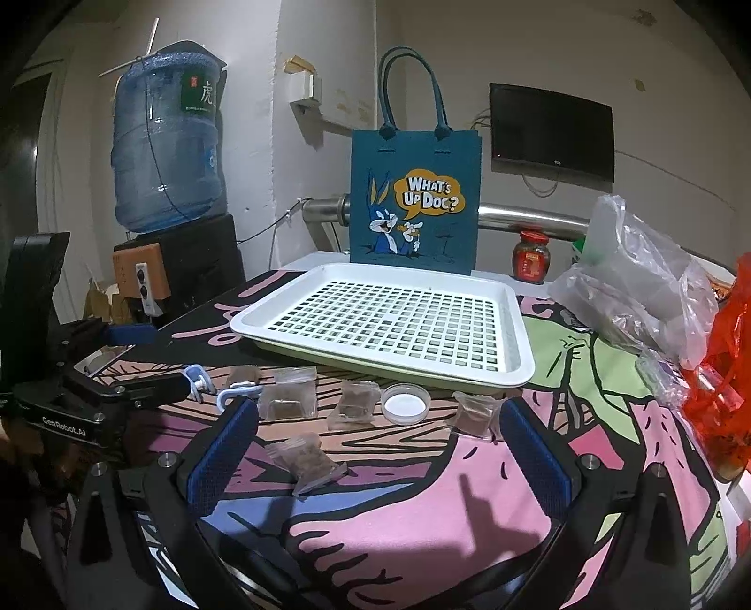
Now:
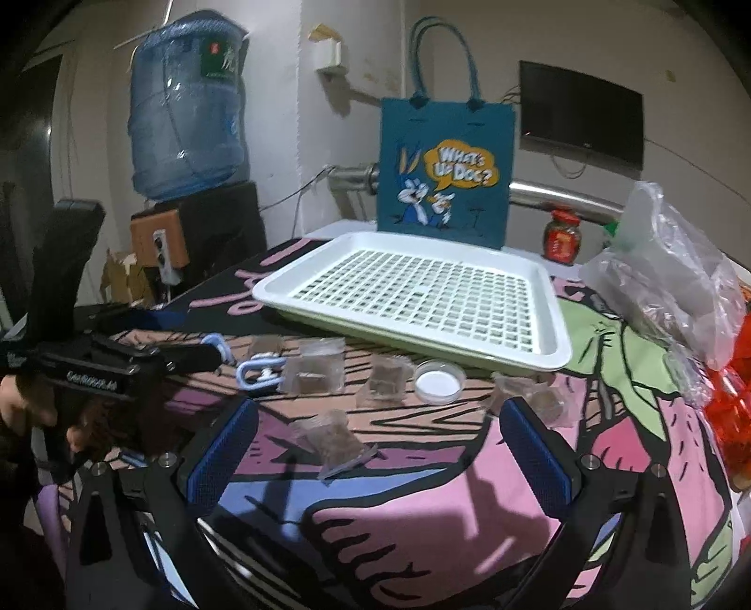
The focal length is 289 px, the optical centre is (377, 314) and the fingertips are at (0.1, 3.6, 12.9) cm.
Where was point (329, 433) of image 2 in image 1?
[302, 453]
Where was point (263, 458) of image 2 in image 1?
[243, 478]
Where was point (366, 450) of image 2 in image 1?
[337, 468]
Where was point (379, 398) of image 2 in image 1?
[349, 421]
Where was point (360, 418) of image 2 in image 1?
[332, 440]
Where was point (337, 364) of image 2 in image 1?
[310, 391]
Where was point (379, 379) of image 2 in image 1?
[348, 404]
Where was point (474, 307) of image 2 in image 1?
[441, 331]
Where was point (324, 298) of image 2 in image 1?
[298, 329]
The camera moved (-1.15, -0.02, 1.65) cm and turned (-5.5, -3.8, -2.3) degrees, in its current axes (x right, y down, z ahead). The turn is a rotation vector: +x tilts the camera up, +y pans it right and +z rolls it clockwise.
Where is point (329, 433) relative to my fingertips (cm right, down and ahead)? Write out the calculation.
Match in image 1: (302, 453)
Lens distortion: too large to triangulate
Estimated depth ~ 16.7 cm
Right of the camera ~ -3.0 cm
Down from the camera ~ 7.4 cm
Offset = (right, down, depth) - fingertips = (-3.0, 7.4, 16.7) - (0.1, 3.6, 12.9) = (-3.1, 3.8, 3.8) cm
Would the fingertips close on that exact spot? no
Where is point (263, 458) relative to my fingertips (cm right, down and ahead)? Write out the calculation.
Match in image 1: (243, 478)
Lens distortion: too large to triangulate
Estimated depth ~ 16.2 cm
Right of the camera ~ -7.5 cm
Down from the camera ~ 9.4 cm
Offset = (right, down, depth) - fingertips = (-7.5, 9.4, 16.2) - (0.1, 3.6, 12.9) = (-7.6, 5.8, 3.3) cm
Would the fingertips close on that exact spot? no
